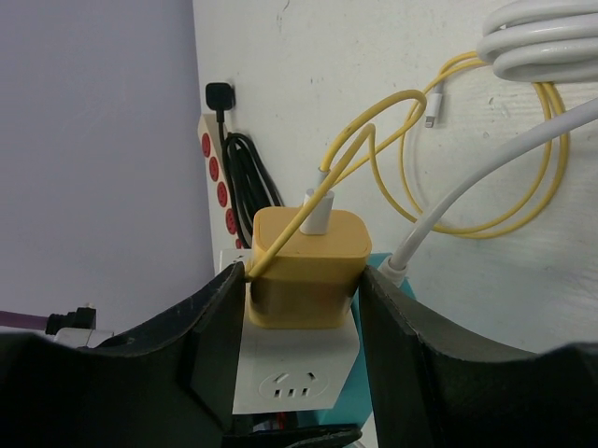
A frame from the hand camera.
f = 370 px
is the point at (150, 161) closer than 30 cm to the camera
Nope
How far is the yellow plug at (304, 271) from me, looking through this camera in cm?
It's about 12.8 cm away.
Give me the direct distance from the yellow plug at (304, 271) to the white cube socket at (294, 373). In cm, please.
Looks like 5.4 cm.
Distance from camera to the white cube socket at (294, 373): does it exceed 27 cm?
Nope
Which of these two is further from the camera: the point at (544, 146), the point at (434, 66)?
Farther: the point at (434, 66)
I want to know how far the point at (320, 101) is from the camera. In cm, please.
I'd estimate 33.9 cm.
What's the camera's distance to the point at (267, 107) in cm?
Its depth is about 43.1 cm.
